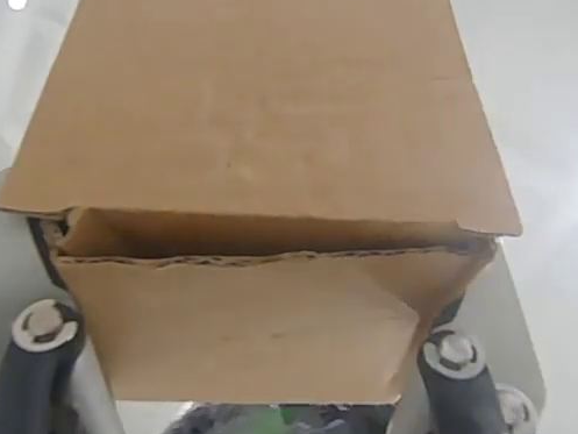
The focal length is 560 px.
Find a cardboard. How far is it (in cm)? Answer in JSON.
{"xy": [258, 151], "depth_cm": 9.2}
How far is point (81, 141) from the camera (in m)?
0.093
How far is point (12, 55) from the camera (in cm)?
654.6
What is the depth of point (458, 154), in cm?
9.3
